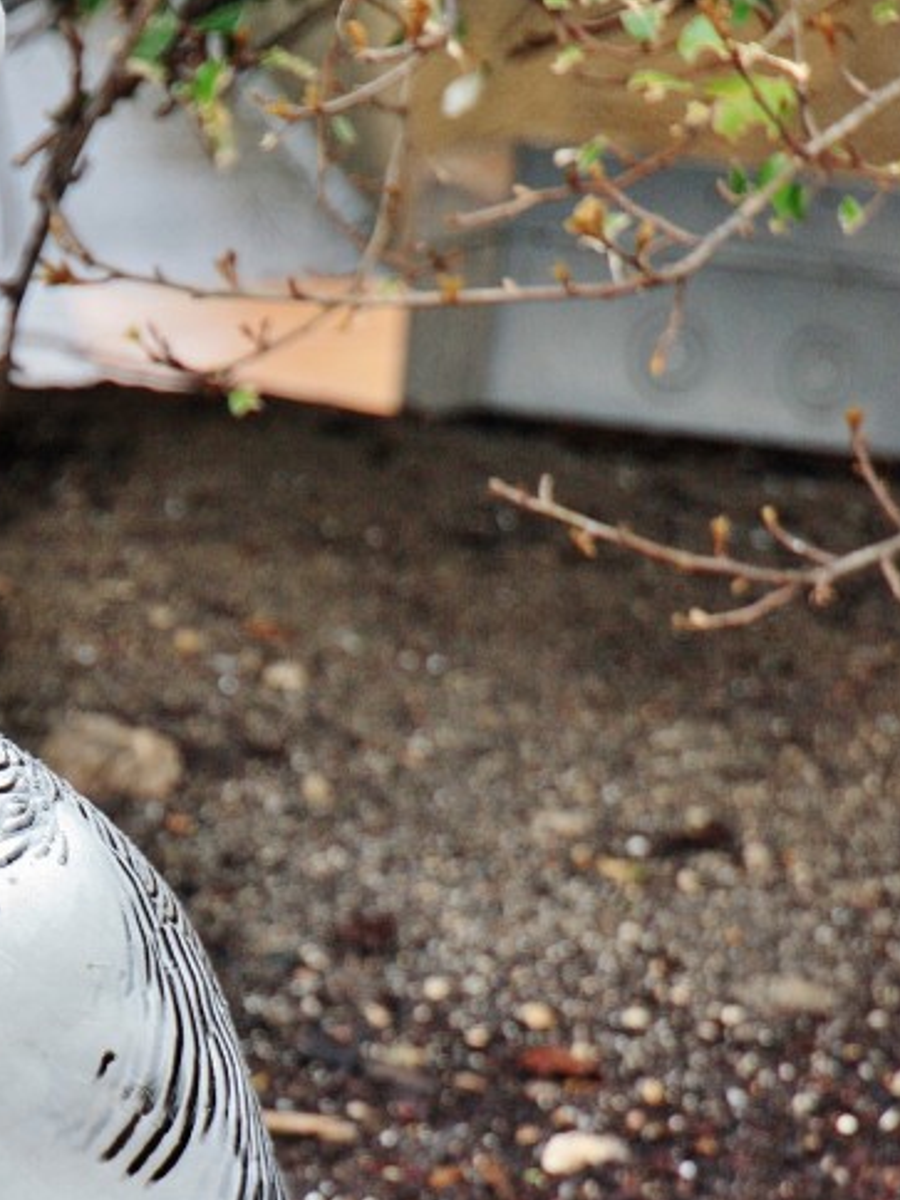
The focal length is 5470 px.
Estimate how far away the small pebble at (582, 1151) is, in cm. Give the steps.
Opposite edges: (540, 1169), (625, 1144)
Physical size ≈ 15.8 cm
Size in the image = √((625 - 540)² + (1169 - 1144)²) = 89 px
Distance from the camera = focal length · physical size / size in the image = 5470 · 15.8 / 89 = 971.1 cm
